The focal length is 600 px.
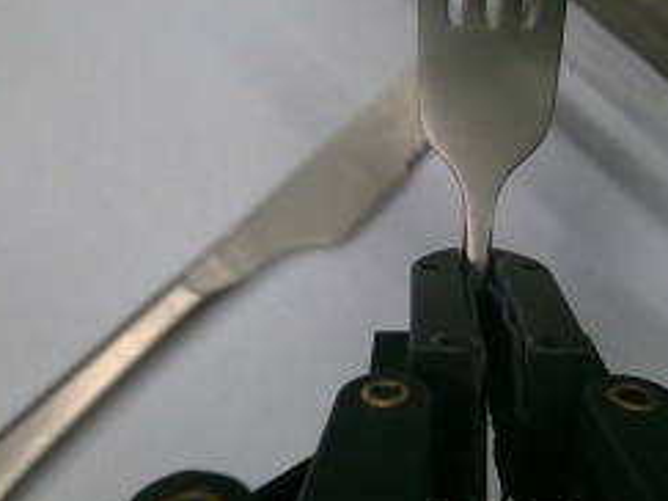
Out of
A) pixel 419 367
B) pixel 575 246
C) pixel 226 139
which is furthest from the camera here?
pixel 226 139

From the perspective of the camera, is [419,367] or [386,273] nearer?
[419,367]

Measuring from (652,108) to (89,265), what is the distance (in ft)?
0.484

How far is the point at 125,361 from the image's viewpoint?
0.505 feet

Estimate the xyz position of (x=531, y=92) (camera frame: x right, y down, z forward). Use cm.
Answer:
(2.8, -2.2, 8.2)

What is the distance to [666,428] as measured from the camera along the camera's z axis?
0.192ft

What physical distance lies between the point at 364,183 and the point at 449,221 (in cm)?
2.3

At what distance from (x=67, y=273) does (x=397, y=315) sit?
8.5cm

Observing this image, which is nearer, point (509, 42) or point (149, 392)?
point (509, 42)

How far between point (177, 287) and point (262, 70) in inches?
2.37

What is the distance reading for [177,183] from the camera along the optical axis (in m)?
0.160

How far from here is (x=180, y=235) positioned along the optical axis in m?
0.158

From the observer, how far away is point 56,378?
15.7cm

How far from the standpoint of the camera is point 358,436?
0.061 meters

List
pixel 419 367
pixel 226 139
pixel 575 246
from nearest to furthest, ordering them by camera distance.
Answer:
pixel 419 367 → pixel 575 246 → pixel 226 139

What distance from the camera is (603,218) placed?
0.139 metres

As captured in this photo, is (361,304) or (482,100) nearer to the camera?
(482,100)

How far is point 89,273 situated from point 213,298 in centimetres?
3.3

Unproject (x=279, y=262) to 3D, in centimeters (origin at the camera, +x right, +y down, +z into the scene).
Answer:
(-1.3, 0.3, 15.3)

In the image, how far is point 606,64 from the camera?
0.473 ft

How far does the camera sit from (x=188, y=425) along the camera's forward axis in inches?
5.89

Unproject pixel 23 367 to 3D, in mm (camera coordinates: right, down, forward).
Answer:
(-76, 29, 159)

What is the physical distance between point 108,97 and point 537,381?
0.460 feet
